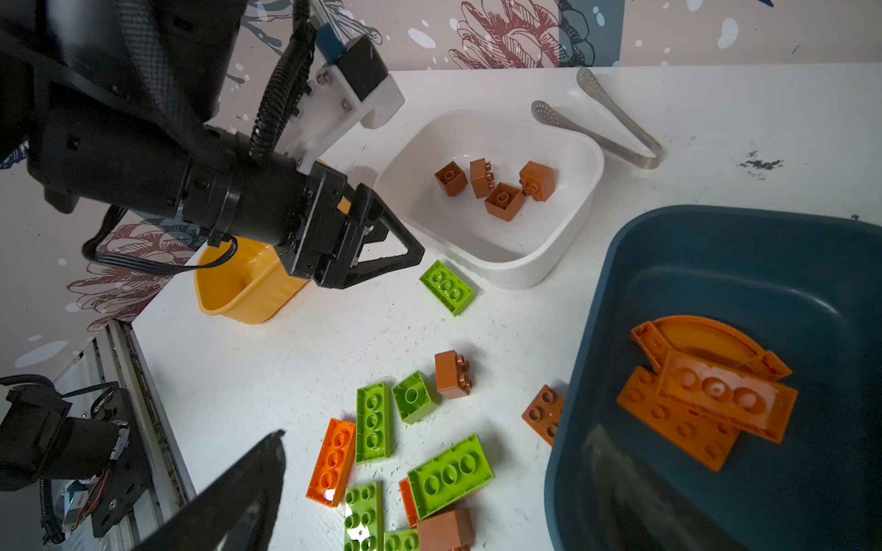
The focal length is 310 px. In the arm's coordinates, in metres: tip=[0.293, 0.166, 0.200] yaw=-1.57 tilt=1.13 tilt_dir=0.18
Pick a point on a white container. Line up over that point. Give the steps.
White container: pixel (539, 267)
Spot straight below the gripper: (527, 482)
Gap right in the image ≈ 0.043 m
Gap up in the image ≈ 0.149 m
Image right, in the arm's axes = (cos(yaw), sin(yaw)) = (cos(-1.57), sin(-1.57)) = (0.001, -1.000)
Image up, in the arm's axes = (-sin(yaw), cos(yaw)) = (1.000, 0.001)
Move = gap right × image right + gap up × image up = 0.043 × (0.001, -1.000) + 0.149 × (1.000, 0.001) = (0.149, -0.043) m
New position = tip + move = (0.293, 0.166) + (0.149, -0.043) = (0.442, 0.123) m
Distance to move = √(0.149² + (-0.043)²) = 0.155 m
Lined up to begin with (within 0.02 m)? 0.155 ≥ 0.02, so no
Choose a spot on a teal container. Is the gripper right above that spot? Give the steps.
Teal container: pixel (669, 248)
Spot straight below the gripper: (527, 482)
Gap right in the image ≈ 0.146 m
Gap up in the image ≈ 0.146 m
Image right, in the arm's axes = (cos(yaw), sin(yaw)) = (cos(-1.57), sin(-1.57)) = (0.001, -1.000)
Image up, in the arm's axes = (-sin(yaw), cos(yaw)) = (1.000, 0.001)
Move = gap right × image right + gap up × image up = 0.146 × (0.001, -1.000) + 0.146 × (1.000, 0.001) = (0.146, -0.146) m
New position = tip + move = (0.293, 0.166) + (0.146, -0.146) = (0.439, 0.020) m
Distance to move = √(0.146² + (-0.146)²) = 0.206 m
Lined up (within 0.02 m)? 0.206 ≥ 0.02, so no
